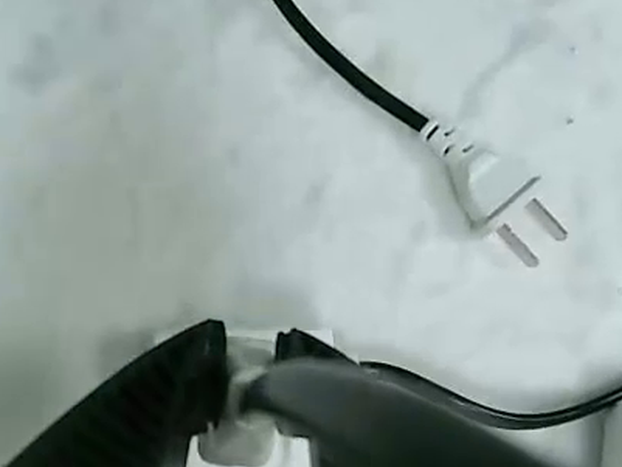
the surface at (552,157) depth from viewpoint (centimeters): 22.3
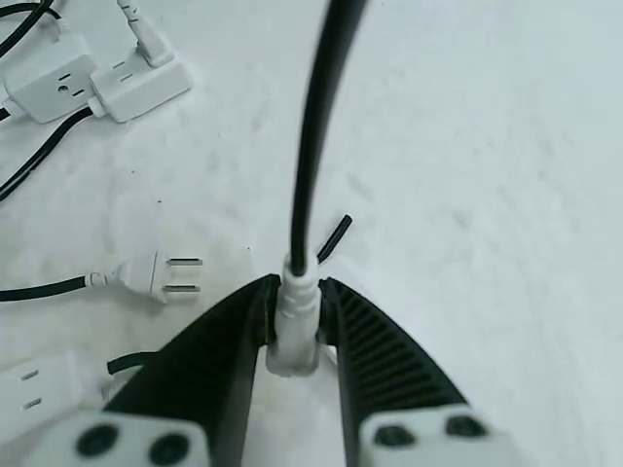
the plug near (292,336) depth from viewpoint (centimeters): 12.8
